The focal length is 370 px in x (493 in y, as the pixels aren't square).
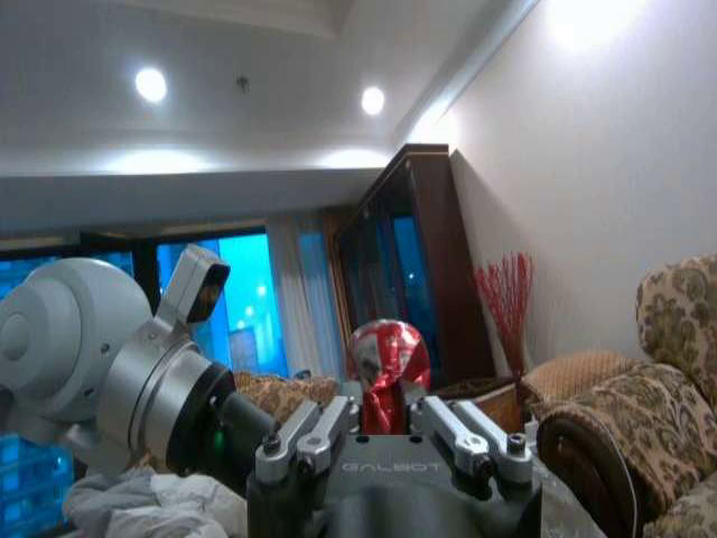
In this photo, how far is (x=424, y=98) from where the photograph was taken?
318.4 centimetres

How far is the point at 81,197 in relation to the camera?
265.9 cm

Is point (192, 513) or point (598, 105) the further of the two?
point (598, 105)

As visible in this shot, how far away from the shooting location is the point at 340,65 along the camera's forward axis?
8.599 ft

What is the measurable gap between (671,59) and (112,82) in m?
2.991

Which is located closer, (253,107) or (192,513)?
(192,513)

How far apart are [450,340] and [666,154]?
146.1 centimetres

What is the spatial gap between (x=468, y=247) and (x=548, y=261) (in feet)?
2.224

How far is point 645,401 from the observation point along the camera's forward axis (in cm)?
130.7

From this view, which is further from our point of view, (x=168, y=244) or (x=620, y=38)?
(x=168, y=244)

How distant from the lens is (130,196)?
2.819 metres

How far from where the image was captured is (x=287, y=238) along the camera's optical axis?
4.364m

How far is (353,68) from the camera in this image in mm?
2688

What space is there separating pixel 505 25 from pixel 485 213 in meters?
0.962

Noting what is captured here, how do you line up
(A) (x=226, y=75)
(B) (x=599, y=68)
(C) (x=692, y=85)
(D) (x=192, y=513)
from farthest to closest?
(A) (x=226, y=75)
(B) (x=599, y=68)
(C) (x=692, y=85)
(D) (x=192, y=513)

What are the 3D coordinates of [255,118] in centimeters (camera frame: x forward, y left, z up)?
(286.9, 83.5, 92.9)

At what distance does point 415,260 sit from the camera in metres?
2.858

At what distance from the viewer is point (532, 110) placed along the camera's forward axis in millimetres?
2319

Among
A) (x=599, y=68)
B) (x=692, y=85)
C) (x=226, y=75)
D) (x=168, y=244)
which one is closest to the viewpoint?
(x=692, y=85)

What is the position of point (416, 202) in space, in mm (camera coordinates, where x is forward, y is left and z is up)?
(2757, -413, 413)

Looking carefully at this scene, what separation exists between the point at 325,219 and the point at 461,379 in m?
2.594

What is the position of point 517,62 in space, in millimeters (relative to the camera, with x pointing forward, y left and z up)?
(2389, -1027, 1054)

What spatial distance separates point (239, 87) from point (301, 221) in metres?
1.998
